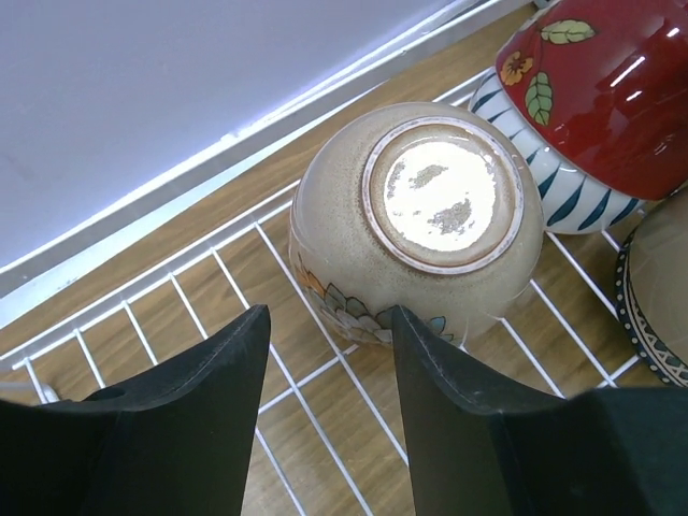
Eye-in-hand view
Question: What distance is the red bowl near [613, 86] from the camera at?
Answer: About 171 mm.

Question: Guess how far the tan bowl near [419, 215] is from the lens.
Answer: About 145 mm.

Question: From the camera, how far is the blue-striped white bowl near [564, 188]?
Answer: About 194 mm.

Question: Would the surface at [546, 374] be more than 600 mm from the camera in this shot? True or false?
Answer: False.

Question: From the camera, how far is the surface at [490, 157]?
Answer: About 152 mm.

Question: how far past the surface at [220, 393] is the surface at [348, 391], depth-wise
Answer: About 154 mm.

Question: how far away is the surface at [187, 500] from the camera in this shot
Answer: About 76 mm.

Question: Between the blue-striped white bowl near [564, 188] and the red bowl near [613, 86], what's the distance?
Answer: About 45 mm.

